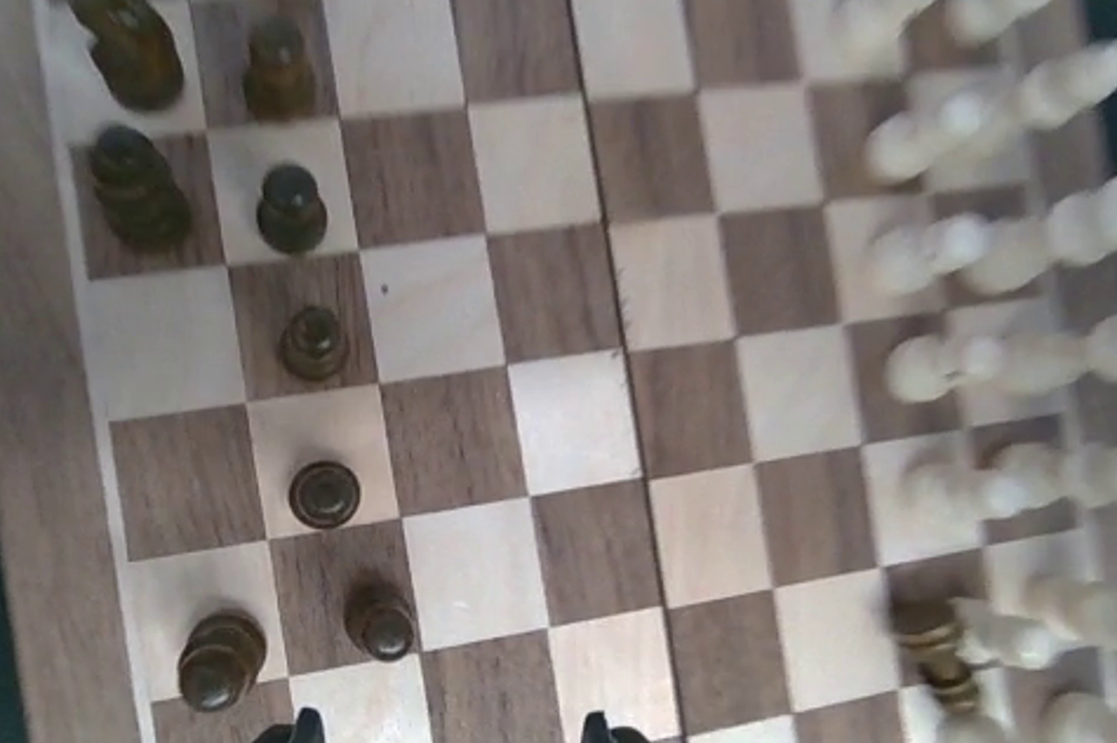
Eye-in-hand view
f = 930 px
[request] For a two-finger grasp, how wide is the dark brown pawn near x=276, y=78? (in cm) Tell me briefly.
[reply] The span of the dark brown pawn near x=276, y=78 from edge to edge is 1.4 cm.
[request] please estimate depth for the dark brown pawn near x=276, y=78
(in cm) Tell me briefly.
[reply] In this image, the depth of the dark brown pawn near x=276, y=78 is roughly 18.9 cm.
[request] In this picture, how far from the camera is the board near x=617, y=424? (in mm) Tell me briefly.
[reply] From the lens, the board near x=617, y=424 is about 216 mm away.
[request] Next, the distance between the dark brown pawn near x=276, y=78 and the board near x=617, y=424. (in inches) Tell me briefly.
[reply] Going straight from the dark brown pawn near x=276, y=78 to the board near x=617, y=424 covers 4.2 in.
